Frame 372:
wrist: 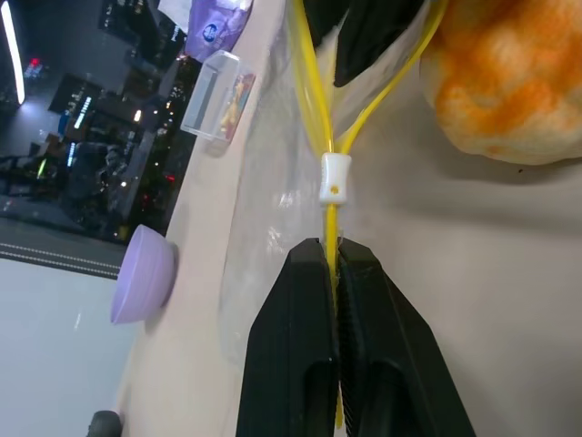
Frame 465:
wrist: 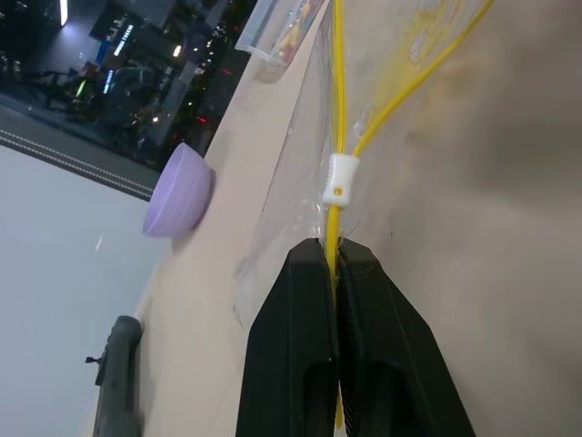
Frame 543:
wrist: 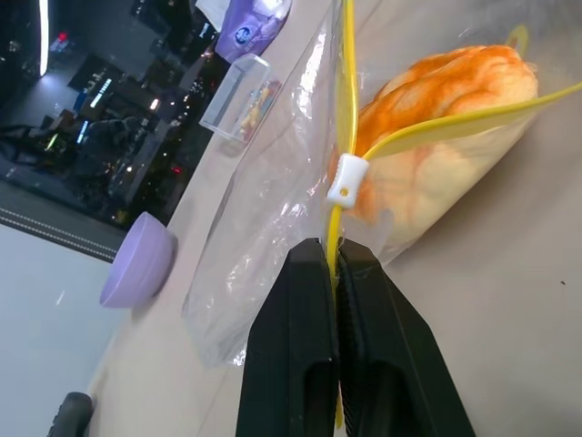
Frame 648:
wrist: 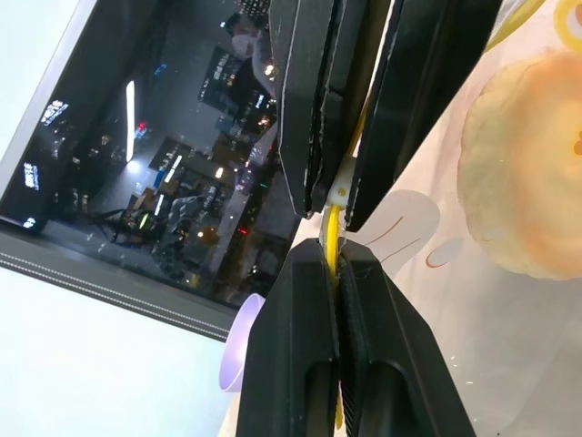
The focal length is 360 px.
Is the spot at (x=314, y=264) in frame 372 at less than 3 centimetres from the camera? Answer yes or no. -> no
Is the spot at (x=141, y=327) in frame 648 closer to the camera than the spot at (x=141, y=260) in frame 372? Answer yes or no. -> no
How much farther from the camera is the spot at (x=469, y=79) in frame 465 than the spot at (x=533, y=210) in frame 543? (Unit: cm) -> 4.0 centimetres
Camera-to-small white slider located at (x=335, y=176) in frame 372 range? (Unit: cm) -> 8.9 centimetres
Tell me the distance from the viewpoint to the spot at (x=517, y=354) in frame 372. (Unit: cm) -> 10.1 centimetres
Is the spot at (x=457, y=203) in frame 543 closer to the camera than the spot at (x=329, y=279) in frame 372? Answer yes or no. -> no
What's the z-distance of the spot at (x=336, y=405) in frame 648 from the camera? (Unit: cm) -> 6.3 centimetres
